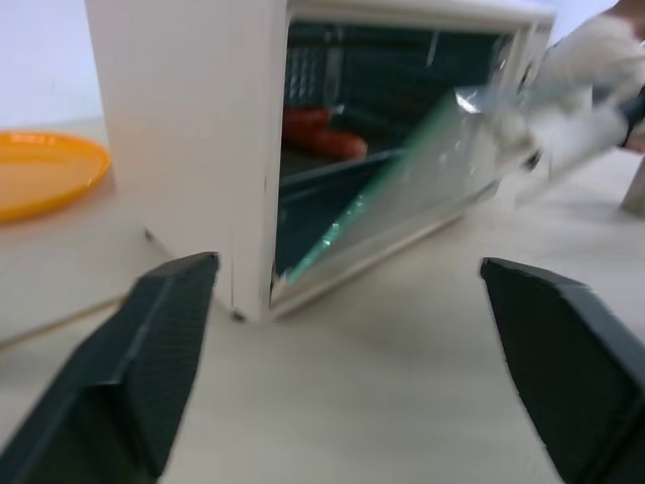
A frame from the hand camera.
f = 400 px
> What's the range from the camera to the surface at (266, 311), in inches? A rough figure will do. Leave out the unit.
9
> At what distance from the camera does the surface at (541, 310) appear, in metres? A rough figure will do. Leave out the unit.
0.08
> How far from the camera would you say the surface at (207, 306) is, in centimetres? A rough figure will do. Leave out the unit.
10
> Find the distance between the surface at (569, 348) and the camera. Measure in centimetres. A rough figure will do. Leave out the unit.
7
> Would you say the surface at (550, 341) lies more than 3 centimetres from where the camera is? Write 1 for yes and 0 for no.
1
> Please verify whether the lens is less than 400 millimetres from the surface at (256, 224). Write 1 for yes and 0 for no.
1
